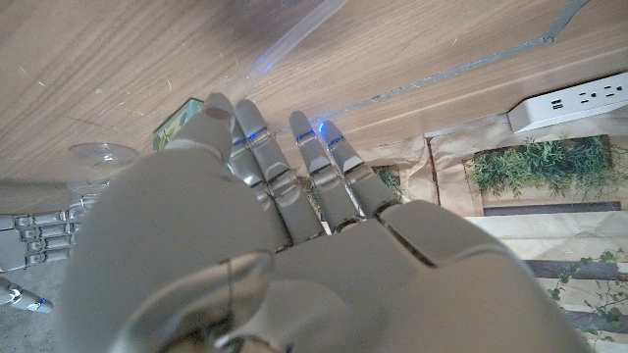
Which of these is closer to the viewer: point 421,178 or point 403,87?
point 403,87
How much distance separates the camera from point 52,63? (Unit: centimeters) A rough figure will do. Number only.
17
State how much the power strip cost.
I can't tell what the power strip cost from a photo.
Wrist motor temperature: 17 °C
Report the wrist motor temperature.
The wrist motor temperature is 17 °C.
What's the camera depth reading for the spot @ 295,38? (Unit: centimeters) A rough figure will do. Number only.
18
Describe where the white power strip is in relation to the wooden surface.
The white power strip is at the edge of the wooden surface, near the green plants.
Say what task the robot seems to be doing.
The robot seems to be reaching its hand toward a small, flat, greenish object on the wooden surface, perhaps to pick it up.
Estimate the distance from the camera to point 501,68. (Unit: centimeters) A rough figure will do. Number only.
28
